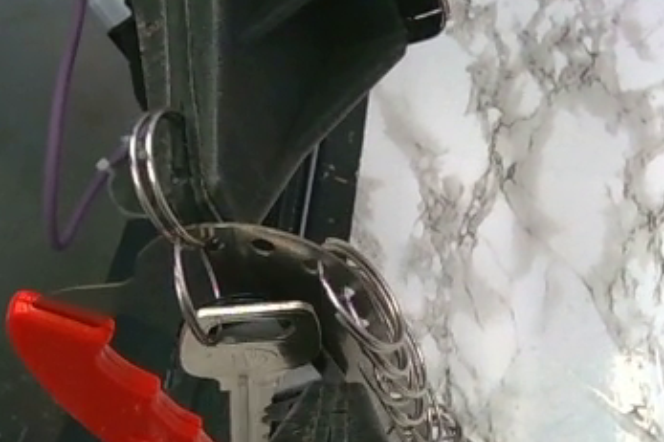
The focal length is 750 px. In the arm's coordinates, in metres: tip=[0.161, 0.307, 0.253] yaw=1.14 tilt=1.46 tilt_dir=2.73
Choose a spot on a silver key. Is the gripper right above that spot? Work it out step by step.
Silver key: at (266, 339)
Spot straight below the gripper: (336, 400)
Error right in the image ≈ -0.006 m
Error up in the image ≈ -0.002 m
Image right, in the arm's axes = (cos(yaw), sin(yaw)) = (cos(1.14), sin(1.14)) = (0.418, 0.909)
Image up, in the arm's axes = (-sin(yaw), cos(yaw)) = (-0.909, 0.418)
Move = error right × image right + error up × image up = -0.006 × (0.418, 0.909) + (-0.002) × (-0.909, 0.418) = (-0.001, -0.006) m
Target = tip + move = (0.161, 0.307) + (-0.001, -0.006) = (0.160, 0.301) m
Distance to move = √((-0.001)² + (-0.006)²) = 0.006 m
Lined up (within 0.02 m)? 0.006 < 0.02, so yes
